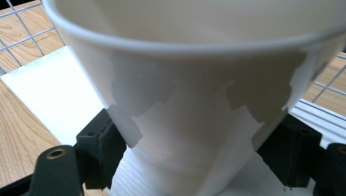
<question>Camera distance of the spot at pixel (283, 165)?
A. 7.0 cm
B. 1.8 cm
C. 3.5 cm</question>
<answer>A. 7.0 cm</answer>
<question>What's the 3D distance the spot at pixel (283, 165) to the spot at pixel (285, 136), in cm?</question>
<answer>1.2 cm</answer>
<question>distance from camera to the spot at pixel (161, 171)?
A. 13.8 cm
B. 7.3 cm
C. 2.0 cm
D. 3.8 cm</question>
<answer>B. 7.3 cm</answer>
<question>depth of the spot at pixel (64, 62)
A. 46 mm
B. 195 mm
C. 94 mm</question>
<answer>B. 195 mm</answer>
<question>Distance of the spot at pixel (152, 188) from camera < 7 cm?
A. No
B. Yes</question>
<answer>A. No</answer>
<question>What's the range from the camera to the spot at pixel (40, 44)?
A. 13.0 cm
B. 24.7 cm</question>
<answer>B. 24.7 cm</answer>
